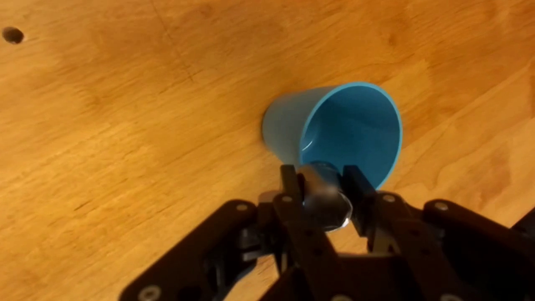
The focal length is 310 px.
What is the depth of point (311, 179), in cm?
15.6
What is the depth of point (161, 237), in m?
0.231
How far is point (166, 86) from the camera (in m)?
0.208
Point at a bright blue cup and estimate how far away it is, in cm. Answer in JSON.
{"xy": [351, 125], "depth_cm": 23.1}
